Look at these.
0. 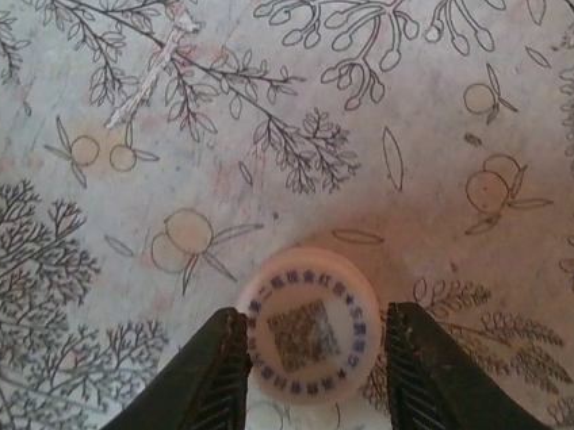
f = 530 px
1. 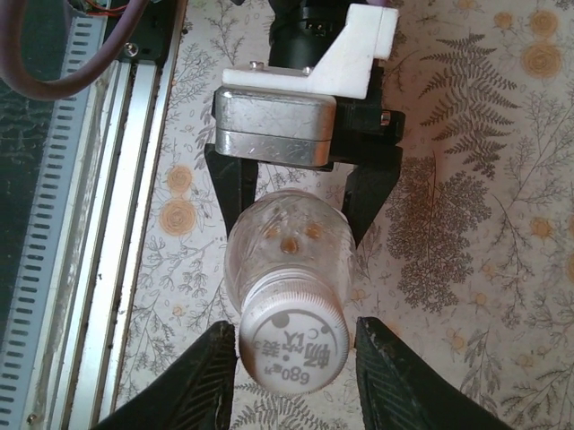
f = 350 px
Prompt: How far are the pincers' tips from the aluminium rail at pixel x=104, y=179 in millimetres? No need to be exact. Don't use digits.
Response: Three hundred forty-eight millimetres.

